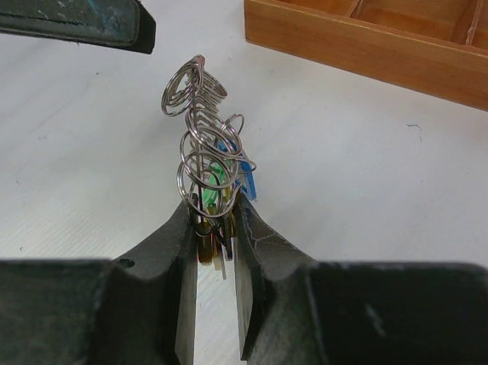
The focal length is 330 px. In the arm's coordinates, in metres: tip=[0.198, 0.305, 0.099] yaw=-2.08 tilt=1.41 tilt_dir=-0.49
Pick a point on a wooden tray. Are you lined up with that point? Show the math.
Wooden tray: pixel (402, 20)
Where the gripper would land if lowered vertically: (217, 199)
Gap right in the image ≈ 0.165 m
Gap up in the image ≈ 0.210 m
Image right, in the arm's axes = (cos(yaw), sin(yaw)) = (cos(-2.08), sin(-2.08)) = (-0.487, -0.873)
Image up, in the arm's axes = (-sin(yaw), cos(yaw)) = (0.873, -0.487)
Move = gap right × image right + gap up × image up = 0.165 × (-0.487, -0.873) + 0.210 × (0.873, -0.487) = (0.103, -0.246) m
New position = tip + move = (0.198, 0.305) + (0.103, -0.246) = (0.301, 0.059) m
Distance to move = √(0.103² + (-0.246)²) = 0.267 m
Lined up (within 0.02 m)? 0.267 ≥ 0.02, so no
